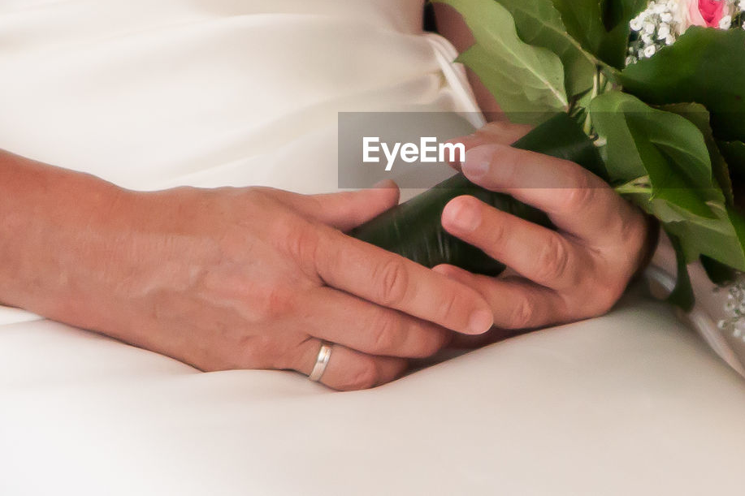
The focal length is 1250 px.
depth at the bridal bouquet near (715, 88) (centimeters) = 52.9
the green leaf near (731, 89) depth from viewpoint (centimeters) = 52.7
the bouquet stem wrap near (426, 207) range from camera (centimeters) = 58.2
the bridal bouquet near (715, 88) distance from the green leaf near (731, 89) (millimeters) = 7
